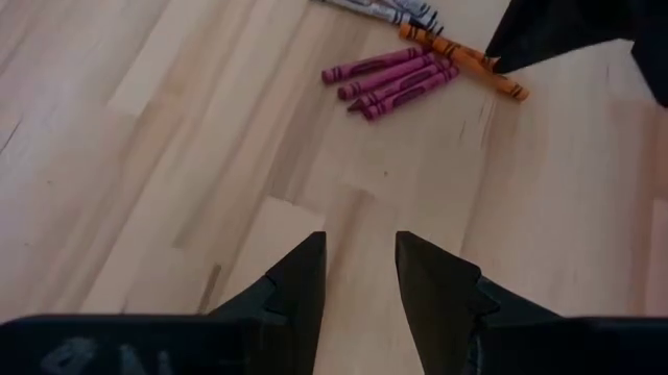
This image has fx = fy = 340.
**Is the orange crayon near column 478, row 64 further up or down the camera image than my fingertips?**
up

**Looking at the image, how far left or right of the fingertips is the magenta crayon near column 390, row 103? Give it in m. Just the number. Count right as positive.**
0.028

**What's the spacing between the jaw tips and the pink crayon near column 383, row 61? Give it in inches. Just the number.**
7.1

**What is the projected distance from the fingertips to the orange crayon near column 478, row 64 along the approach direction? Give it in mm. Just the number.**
176

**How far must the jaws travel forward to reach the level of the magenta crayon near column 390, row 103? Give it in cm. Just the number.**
14.9

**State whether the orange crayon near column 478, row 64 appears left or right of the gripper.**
right

